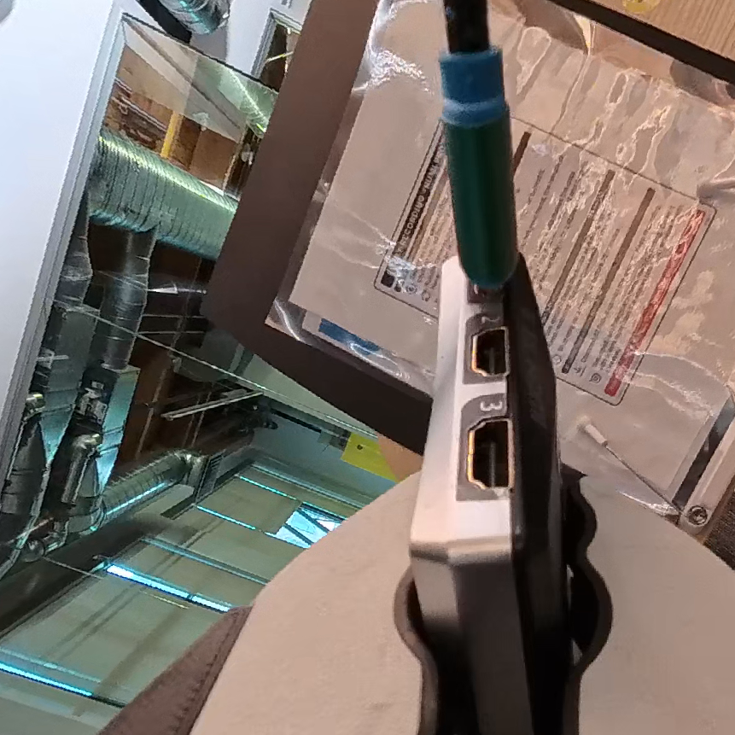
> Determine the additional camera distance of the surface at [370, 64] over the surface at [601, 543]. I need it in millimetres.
395
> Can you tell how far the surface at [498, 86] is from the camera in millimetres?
103
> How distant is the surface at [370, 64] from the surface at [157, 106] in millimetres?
4058
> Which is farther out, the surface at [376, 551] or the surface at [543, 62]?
surface at [543, 62]
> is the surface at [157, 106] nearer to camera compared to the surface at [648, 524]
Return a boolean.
false
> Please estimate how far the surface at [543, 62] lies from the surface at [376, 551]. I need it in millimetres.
414
